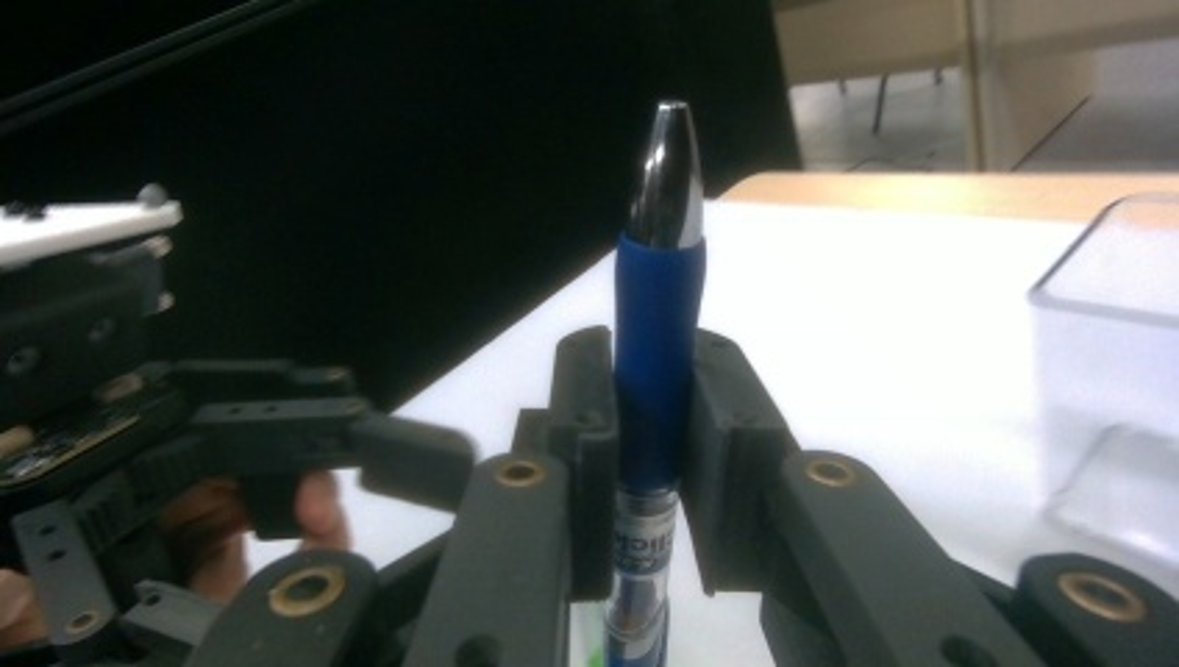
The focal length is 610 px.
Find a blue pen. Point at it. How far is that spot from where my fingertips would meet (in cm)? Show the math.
Where the fingertips would meet: at (636, 368), depth ≈ 11.2 cm
Blue pen: at (654, 418), depth ≈ 8.6 cm
Ahead = object depth − fingertip depth = 8.6 − 11.2 = -2.6 cm
Right of the fingertips ≈ 0.1 cm
Down from the fingertips ≈ 0.5 cm
Straight-line distance = √(ahead² + right² + down²) = √((-2.6)² + 0.1² + 0.5²) = 2.6 cm
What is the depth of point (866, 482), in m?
0.067
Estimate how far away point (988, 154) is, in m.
1.570
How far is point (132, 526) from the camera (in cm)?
16.1
